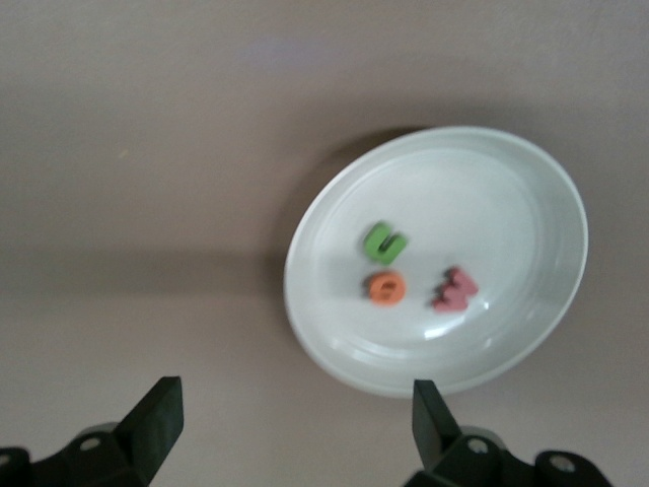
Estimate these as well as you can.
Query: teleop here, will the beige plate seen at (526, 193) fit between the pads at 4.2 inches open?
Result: No
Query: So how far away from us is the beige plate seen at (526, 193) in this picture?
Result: Roughly 9.6 inches
